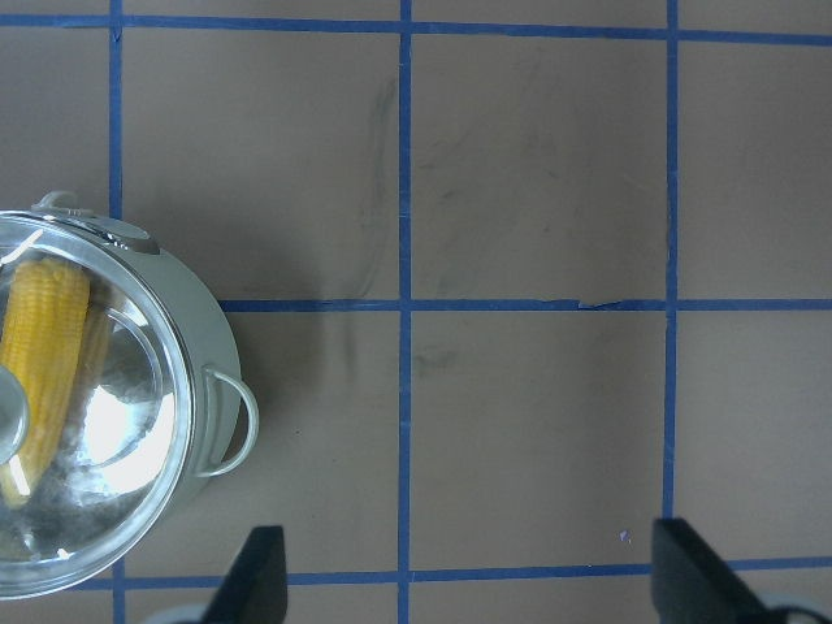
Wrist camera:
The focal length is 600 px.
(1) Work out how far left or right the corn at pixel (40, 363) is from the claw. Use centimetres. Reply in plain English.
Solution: Lining my fingers up with the corn at pixel (40, 363) takes a sideways move of 27.4 cm to the left.
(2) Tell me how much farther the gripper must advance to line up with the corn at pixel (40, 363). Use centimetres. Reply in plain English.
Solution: In the gripper's forward direction, the gap from the tips to the corn at pixel (40, 363) measures 25.6 cm.
